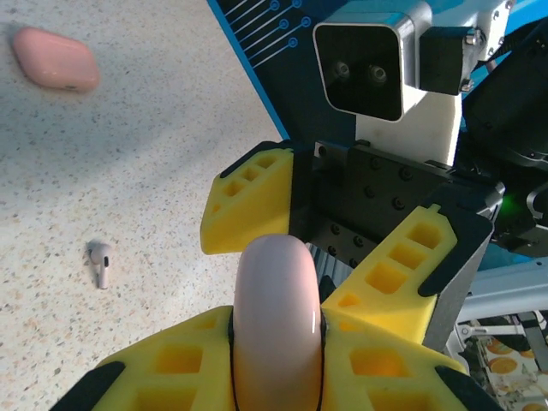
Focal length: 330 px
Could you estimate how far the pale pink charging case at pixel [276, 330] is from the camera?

2.7 inches

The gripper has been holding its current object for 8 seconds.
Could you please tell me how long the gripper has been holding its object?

8 seconds

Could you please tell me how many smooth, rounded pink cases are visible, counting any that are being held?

There are two rounded pink cases visible.

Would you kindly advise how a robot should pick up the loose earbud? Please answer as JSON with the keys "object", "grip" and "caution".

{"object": "loose earbud", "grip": "gentle pinch along the stem", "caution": "avoid squeezing hard, as it is small and delicate"}

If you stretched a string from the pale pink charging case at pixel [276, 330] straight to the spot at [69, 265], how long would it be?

8.5 inches

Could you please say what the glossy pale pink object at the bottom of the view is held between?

Between two yellow gripper fingers

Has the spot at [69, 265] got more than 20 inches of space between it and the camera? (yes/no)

no

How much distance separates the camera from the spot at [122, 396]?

2.3 inches

